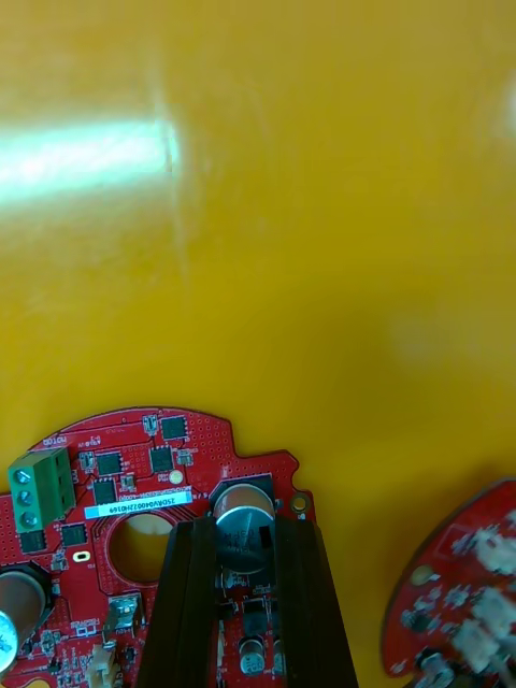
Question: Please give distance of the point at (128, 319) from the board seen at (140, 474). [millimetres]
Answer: About 40 mm.

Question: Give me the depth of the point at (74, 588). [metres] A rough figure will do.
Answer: About 0.11 m.

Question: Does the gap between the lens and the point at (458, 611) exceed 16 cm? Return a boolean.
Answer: False

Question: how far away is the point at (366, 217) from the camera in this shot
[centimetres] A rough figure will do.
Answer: About 10 cm.

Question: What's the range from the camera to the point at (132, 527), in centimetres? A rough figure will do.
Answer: About 11 cm.

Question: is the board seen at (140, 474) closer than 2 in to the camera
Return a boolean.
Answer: False

